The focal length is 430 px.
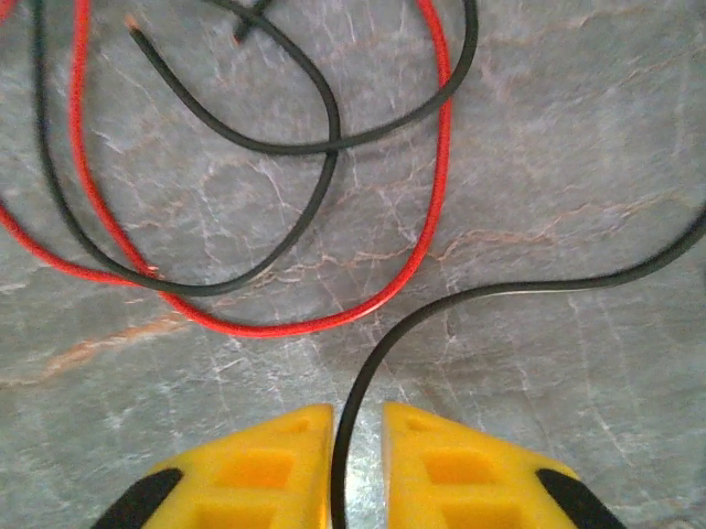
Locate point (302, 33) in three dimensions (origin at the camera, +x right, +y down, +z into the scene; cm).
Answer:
(-1.6, -6.6, 12.4)

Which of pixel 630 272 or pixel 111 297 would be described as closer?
pixel 630 272

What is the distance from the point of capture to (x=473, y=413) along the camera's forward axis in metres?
0.12

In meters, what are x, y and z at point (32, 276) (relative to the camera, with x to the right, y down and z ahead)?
(-0.107, 0.005, 0.140)

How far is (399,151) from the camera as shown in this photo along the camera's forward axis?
122 millimetres

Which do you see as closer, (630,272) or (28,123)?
(630,272)

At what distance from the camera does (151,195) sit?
0.13 metres

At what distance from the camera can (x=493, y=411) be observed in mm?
122

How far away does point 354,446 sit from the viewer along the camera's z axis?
0.13 meters

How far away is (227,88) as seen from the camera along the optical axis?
5.05 inches

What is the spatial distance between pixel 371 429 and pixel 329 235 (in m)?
0.06

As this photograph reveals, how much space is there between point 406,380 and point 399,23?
10.2cm

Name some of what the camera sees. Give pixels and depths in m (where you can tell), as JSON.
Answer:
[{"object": "grey marbled worktop", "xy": [574, 132], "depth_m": 0.116}, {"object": "thin black cable", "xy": [519, 288]}]

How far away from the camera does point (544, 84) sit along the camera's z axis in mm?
116

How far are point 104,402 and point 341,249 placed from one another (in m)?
0.09

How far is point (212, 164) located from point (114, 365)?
72 mm

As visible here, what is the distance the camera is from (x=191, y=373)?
134 millimetres
